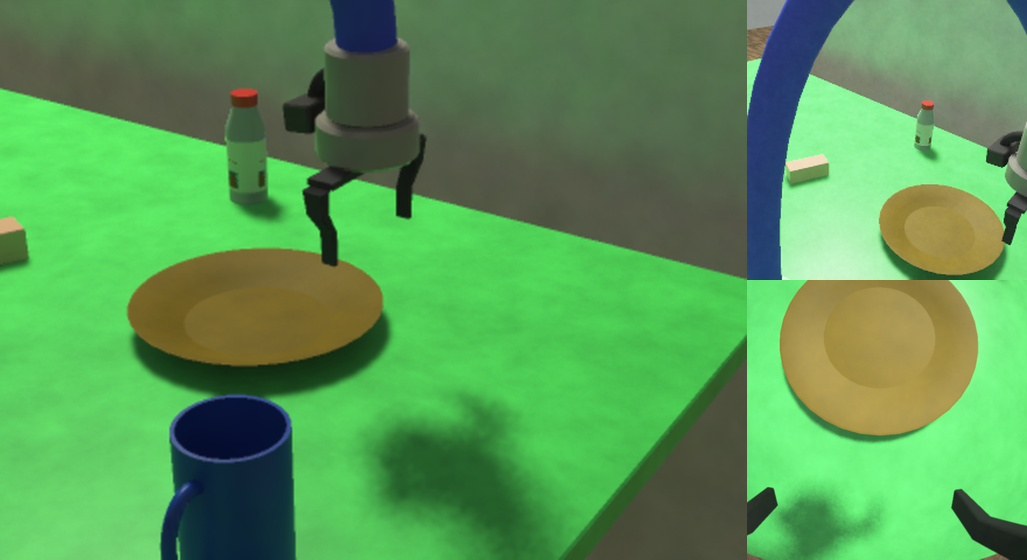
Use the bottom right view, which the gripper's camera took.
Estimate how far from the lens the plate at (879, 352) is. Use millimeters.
198

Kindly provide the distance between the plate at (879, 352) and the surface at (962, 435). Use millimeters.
147

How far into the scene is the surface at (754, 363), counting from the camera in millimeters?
190

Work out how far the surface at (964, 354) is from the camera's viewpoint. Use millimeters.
192

